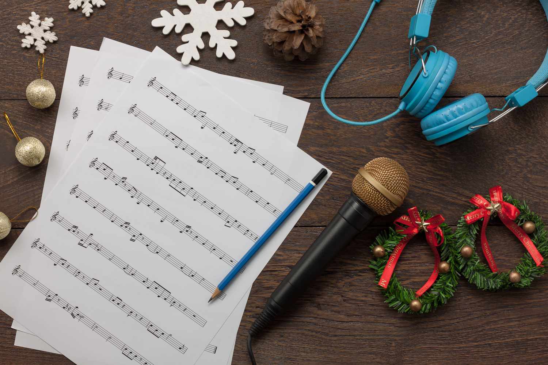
the red ribbon bow at <410, 233> → point <399, 229> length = 1 centimeter
the green christmas wreath at <407, 294> camera depth = 45 centimeters
Euclidean distance the sheet music page at <244, 94> to the green christmas wreath at <407, 294> = 25 centimeters
the red ribbon bow at <410, 233> distance from lens = 44 centimeters
